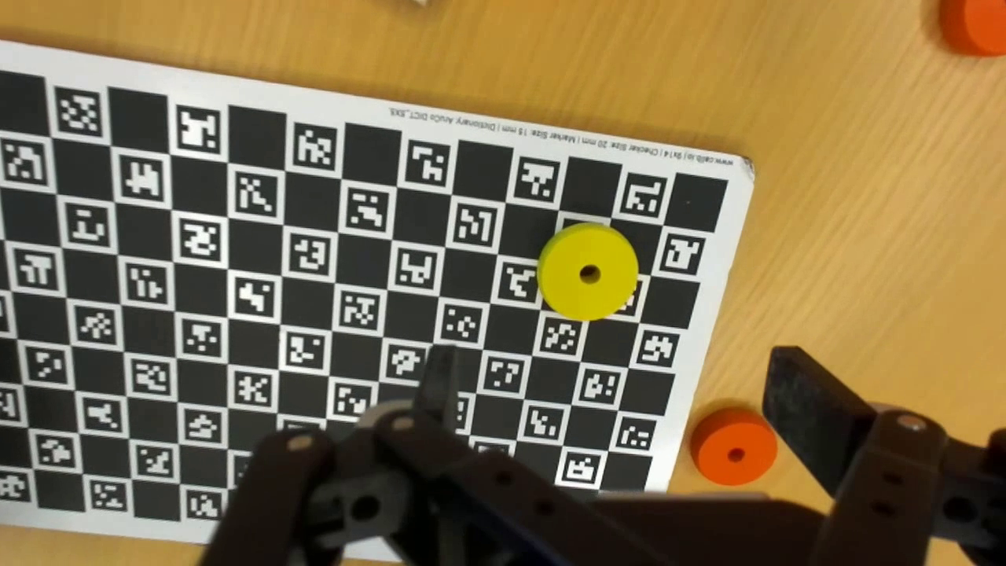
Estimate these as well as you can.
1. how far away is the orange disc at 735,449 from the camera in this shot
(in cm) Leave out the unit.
25.9
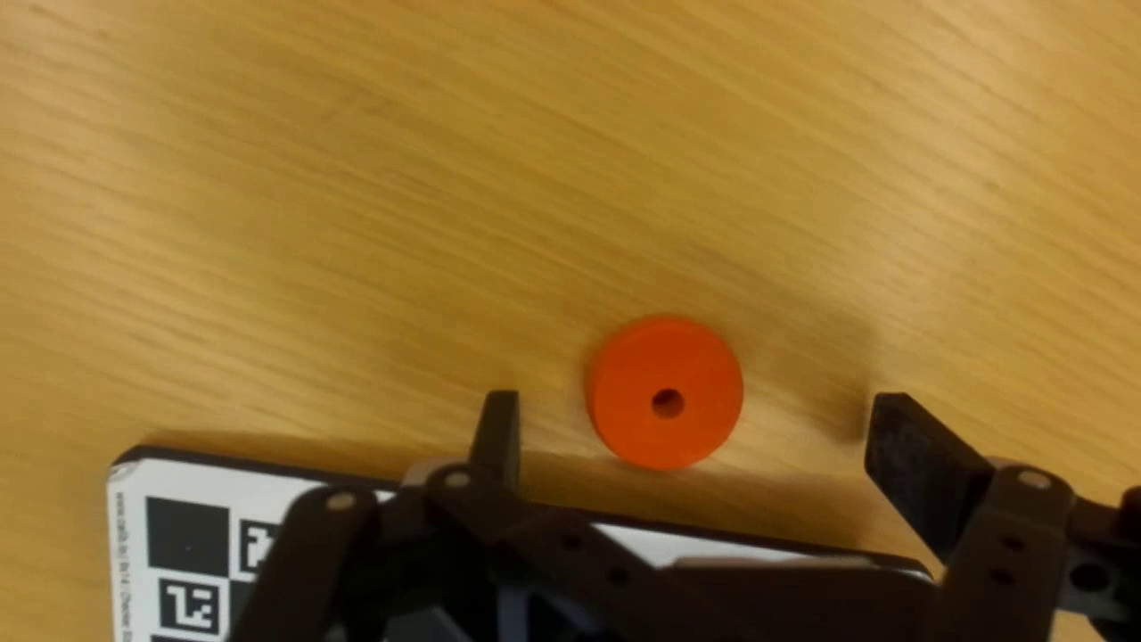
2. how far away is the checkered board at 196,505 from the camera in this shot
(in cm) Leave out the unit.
15.2
